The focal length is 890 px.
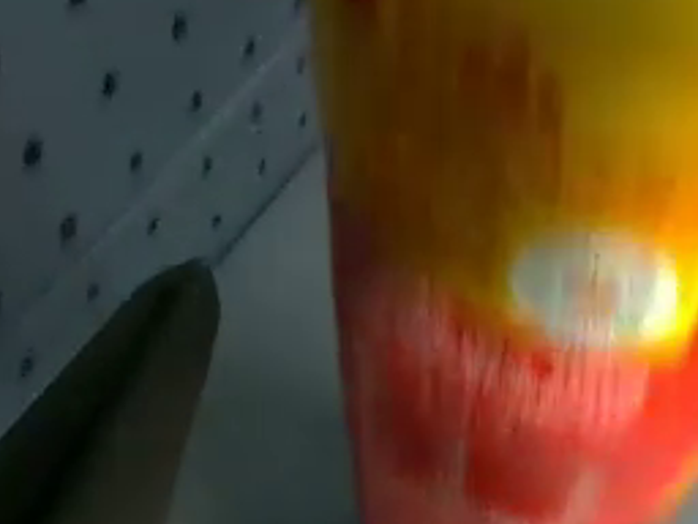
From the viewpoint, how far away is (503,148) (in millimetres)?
74

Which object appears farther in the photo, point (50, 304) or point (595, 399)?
point (50, 304)

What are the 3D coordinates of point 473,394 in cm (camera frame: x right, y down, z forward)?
(1.5, 1.6, 10.4)

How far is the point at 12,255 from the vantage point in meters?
0.223

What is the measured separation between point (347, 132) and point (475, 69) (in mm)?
21

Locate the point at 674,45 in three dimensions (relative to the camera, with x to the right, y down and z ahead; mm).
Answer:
(22, -15, 60)

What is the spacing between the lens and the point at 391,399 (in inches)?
4.68

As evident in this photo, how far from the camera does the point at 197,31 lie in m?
0.257

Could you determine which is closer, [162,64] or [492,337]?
[492,337]

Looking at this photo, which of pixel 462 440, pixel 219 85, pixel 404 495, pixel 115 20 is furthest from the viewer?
pixel 219 85

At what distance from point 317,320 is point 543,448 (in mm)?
183

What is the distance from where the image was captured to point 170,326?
0.364ft

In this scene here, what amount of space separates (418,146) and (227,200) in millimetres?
221

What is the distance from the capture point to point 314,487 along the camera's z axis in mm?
252

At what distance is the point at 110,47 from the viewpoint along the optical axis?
0.230 m

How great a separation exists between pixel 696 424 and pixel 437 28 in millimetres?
61

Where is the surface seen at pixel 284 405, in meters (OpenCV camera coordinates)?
(-0.018, 0.043, 0.269)

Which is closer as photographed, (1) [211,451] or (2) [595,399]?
(2) [595,399]

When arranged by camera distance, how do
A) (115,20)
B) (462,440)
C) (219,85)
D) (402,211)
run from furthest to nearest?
(219,85)
(115,20)
(462,440)
(402,211)

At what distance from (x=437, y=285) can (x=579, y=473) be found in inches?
1.45

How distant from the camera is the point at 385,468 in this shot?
136mm

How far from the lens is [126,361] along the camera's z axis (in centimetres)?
10.4

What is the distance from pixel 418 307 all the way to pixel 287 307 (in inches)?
7.69
